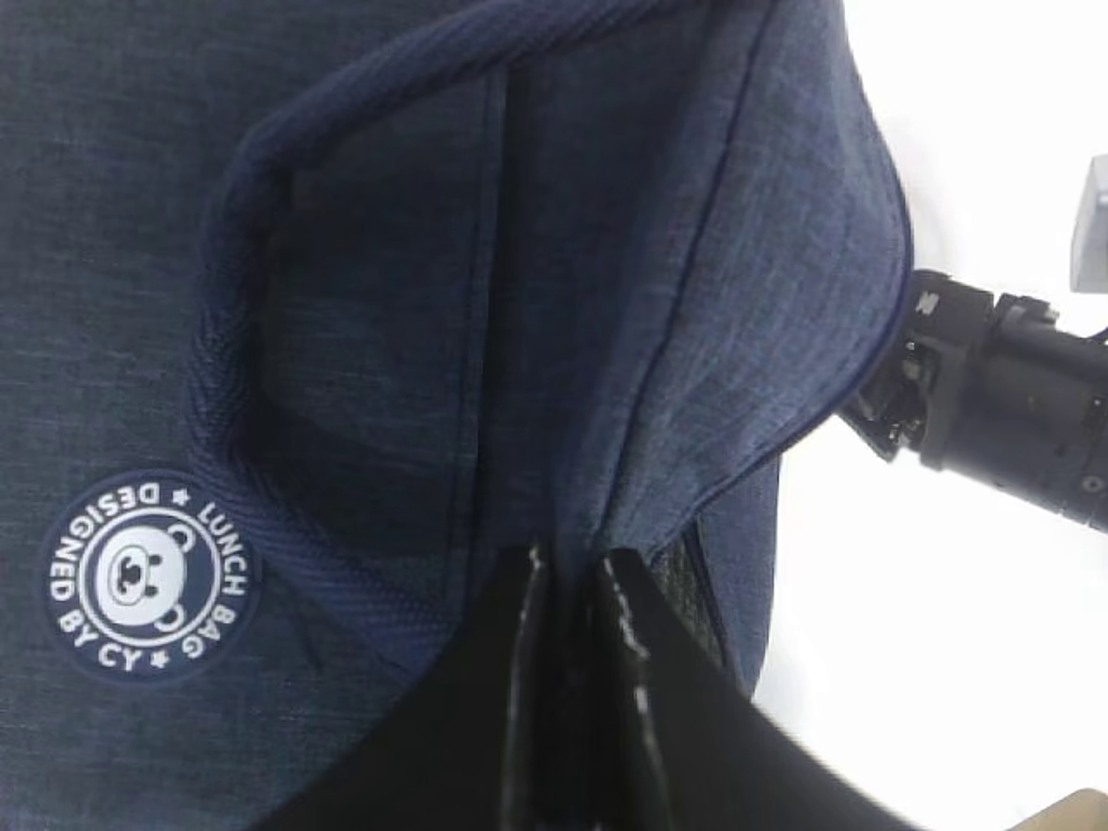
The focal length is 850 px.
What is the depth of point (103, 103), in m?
0.139
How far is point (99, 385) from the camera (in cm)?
13.8
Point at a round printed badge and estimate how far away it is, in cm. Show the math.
Location: (151, 575)
Opposite edges: (78, 499), (210, 663)
Span in the image = sqrt((210 - 78)**2 + (663 - 499)**2) = 211 px
Real span ~ 3.4 cm
Distance = focal length * real span / span in the image = 850 * 3.4 / 211 = 13.7 cm
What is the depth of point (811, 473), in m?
0.428
